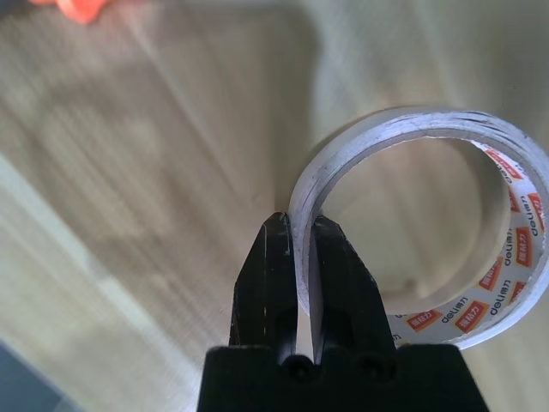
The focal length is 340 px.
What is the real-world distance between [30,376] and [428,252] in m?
0.17

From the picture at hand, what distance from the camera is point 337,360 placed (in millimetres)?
61

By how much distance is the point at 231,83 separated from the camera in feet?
0.36

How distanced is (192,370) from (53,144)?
105mm

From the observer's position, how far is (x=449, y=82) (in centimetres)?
11.4

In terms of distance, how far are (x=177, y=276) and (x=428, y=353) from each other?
9.3 cm

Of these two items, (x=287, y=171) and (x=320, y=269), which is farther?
(x=287, y=171)

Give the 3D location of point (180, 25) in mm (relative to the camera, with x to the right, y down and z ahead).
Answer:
(-28, -55, 104)

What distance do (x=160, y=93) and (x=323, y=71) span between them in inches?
2.12

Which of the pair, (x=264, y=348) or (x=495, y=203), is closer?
(x=264, y=348)

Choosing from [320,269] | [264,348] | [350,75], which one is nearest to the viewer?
[264,348]

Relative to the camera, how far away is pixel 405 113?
102mm

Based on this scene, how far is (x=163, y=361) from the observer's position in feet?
0.46

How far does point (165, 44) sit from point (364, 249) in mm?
104

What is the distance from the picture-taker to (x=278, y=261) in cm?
9.4

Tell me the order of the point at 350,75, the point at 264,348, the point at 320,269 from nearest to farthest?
the point at 264,348
the point at 320,269
the point at 350,75

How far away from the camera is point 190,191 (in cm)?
12.0

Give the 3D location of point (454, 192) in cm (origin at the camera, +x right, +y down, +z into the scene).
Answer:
(7.2, -0.4, 13.1)

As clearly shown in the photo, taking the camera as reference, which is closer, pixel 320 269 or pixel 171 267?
pixel 320 269

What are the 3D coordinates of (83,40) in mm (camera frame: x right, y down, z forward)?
(-57, -50, 103)

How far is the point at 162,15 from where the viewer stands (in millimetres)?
102

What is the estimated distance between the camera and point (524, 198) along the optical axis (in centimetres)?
12.2

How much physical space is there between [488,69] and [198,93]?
9.7 centimetres
